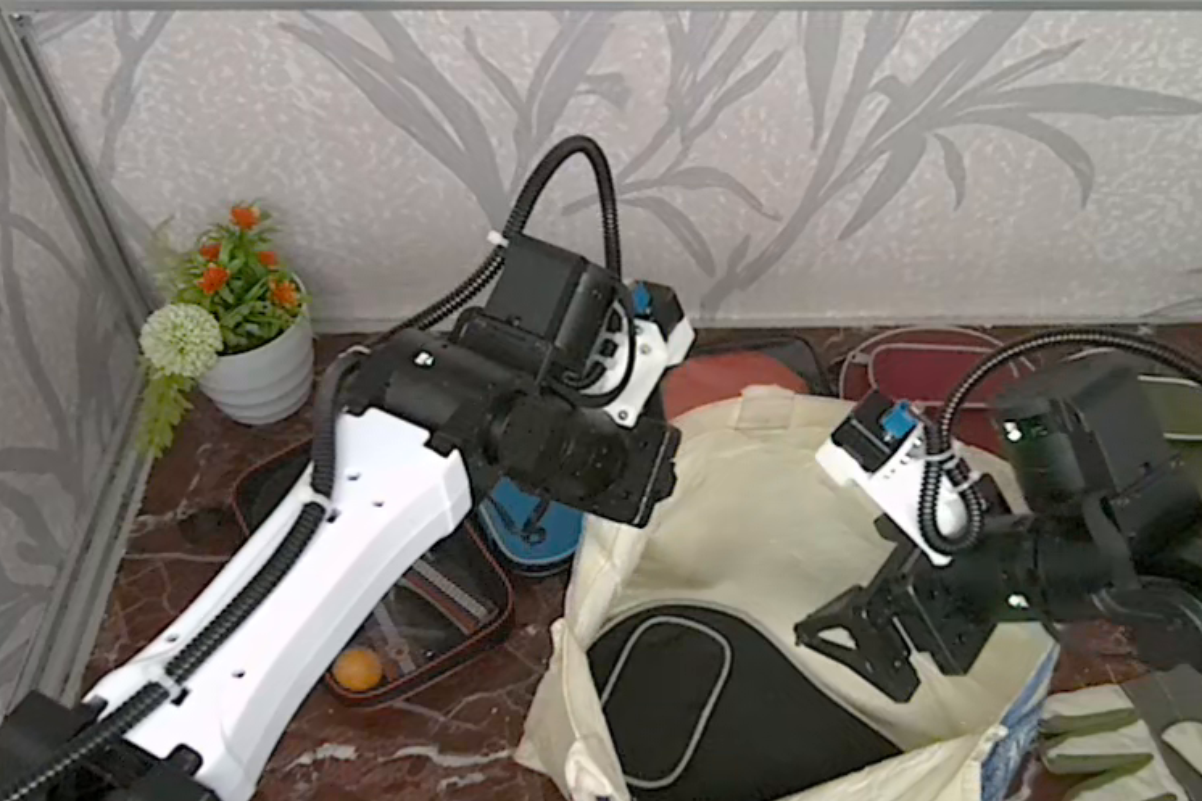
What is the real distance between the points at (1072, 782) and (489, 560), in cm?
50.4
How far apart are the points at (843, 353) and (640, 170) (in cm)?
27.1
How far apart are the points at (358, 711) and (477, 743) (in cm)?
10.2
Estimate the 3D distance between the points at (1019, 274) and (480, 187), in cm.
55.9
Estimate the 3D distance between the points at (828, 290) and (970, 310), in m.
0.153
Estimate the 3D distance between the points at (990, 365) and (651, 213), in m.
0.621
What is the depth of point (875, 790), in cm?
69.8
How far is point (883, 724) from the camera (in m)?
0.934
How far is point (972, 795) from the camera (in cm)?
74.2
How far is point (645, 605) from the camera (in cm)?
99.4
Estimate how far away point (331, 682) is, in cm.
94.8
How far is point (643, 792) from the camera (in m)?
0.863
